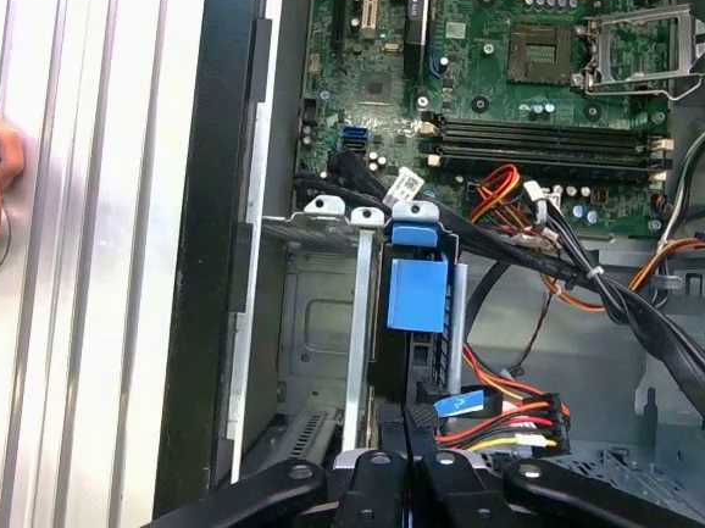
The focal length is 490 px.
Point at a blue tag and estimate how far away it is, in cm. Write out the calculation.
Location: (460, 405)
Opposite edges: (436, 410), (483, 399)
Apparent size = √((483 - 436)² + (410 - 399)²) = 48 px
Actual size ≈ 1.8 cm
Depth = focal length · actual size / apparent size = 490 · 1.8 / 48 = 18.4 cm
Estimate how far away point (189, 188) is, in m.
0.168
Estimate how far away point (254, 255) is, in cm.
17.3
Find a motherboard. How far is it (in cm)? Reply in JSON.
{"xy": [451, 51], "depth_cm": 32.8}
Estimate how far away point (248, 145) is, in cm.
17.4
